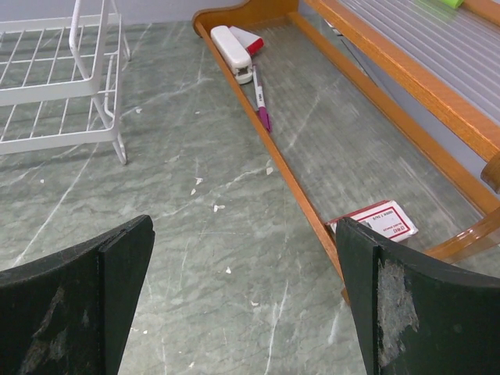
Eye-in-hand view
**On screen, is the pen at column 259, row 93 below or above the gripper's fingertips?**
above

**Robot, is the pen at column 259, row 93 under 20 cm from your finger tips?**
nope

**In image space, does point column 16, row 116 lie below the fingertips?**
nope

